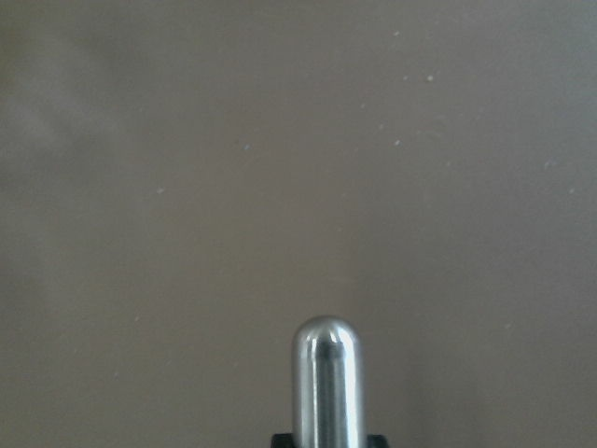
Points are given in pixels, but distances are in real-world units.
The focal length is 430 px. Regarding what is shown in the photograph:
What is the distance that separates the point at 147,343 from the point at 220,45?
0.557ft

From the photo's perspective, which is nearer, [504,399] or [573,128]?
[504,399]

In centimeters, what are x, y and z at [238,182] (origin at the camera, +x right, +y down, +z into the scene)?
(-3.3, -2.4, 23.3)

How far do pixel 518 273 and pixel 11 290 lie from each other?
0.855 ft

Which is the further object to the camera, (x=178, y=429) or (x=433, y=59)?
(x=433, y=59)

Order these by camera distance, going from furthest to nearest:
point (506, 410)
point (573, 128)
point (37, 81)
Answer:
1. point (37, 81)
2. point (573, 128)
3. point (506, 410)

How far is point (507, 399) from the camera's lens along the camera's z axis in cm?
20.3

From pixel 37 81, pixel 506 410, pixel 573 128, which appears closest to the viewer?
pixel 506 410

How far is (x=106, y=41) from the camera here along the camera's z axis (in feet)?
0.84

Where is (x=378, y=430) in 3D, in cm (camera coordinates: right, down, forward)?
(3.7, 9.6, 20.3)

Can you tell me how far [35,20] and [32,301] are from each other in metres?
0.17

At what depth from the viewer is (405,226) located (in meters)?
0.22

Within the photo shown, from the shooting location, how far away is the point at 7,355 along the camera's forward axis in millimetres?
222

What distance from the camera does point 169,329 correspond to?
0.22m

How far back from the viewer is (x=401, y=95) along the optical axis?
0.24 metres

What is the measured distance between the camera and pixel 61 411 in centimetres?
21.4

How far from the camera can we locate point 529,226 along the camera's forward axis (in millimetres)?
219

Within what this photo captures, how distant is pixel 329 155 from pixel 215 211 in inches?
2.67

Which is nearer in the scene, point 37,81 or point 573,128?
point 573,128

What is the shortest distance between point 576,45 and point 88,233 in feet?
0.94

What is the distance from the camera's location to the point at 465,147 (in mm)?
229

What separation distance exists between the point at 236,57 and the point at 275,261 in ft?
0.39

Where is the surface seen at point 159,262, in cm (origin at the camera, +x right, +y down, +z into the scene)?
(-7.3, 1.9, 22.7)
